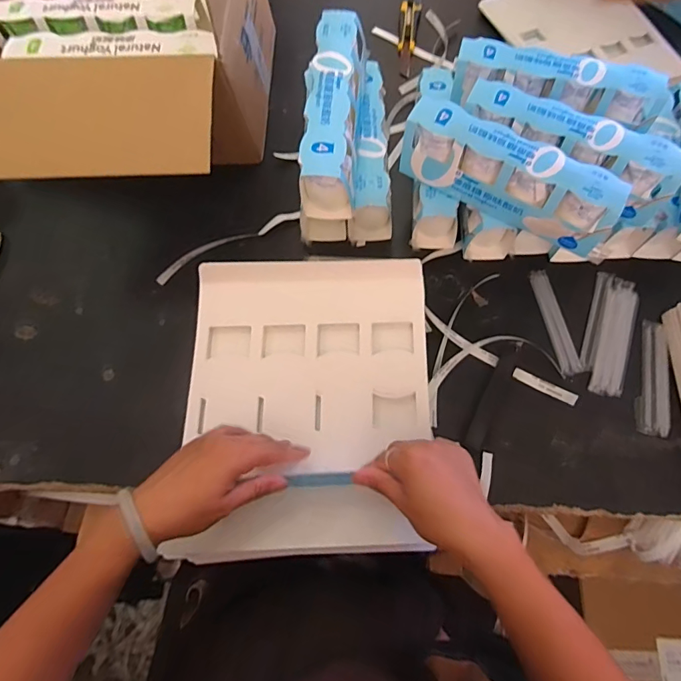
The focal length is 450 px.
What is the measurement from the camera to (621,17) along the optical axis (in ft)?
2.301

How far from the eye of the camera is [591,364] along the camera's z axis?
581 millimetres

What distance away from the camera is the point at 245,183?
2.323 feet

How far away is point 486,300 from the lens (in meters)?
0.627

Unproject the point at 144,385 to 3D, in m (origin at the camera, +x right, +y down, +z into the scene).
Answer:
(-0.254, 0.050, 0.652)

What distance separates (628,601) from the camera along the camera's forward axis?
859mm

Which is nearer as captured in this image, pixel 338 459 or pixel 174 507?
pixel 174 507

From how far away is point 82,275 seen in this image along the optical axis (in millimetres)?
708

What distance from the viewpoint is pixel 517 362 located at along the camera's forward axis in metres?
0.593

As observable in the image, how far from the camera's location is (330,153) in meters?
0.494

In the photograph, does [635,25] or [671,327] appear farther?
[635,25]

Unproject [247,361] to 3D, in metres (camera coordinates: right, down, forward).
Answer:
(-0.104, 0.018, 0.553)

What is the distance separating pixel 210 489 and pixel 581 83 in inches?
23.95

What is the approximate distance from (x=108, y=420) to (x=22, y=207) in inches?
14.69

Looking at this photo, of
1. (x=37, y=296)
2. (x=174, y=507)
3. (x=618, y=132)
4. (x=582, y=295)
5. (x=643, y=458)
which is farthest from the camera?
(x=37, y=296)

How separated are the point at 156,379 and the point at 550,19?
91.4cm

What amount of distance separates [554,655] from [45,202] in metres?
0.853

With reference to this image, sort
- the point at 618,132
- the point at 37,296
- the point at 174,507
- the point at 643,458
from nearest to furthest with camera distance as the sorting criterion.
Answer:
the point at 174,507, the point at 618,132, the point at 643,458, the point at 37,296

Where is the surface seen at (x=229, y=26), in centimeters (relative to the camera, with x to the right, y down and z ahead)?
(-14.5, -41.6, 55.3)

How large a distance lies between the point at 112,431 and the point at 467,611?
0.475 metres

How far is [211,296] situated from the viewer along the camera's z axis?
56.1 centimetres

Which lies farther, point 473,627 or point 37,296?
point 37,296

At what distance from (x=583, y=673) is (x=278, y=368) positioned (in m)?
0.383
